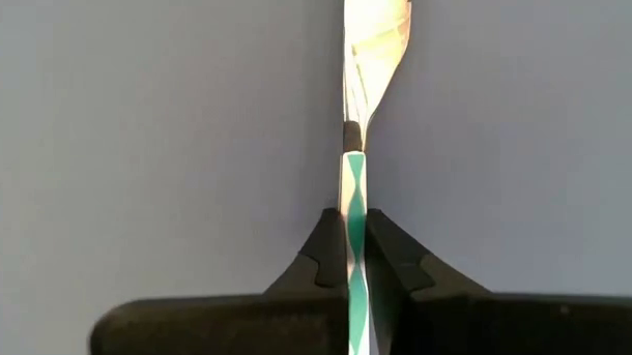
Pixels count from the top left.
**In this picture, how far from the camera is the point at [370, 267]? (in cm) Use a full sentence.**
The distance from the camera to the point at [370, 267] is 8.2 cm.

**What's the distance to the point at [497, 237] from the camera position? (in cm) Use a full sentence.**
The depth of the point at [497, 237] is 11.6 cm.

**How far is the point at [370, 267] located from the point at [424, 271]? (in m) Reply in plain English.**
Straight-line distance, the point at [370, 267] to the point at [424, 271]: 0.019 m.

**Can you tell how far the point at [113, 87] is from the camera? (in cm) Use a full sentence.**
From the viewpoint of this photo, the point at [113, 87] is 9.9 cm away.

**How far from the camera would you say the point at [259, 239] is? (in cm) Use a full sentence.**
The point at [259, 239] is at a depth of 11.4 cm.

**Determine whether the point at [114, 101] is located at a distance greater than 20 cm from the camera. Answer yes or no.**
no

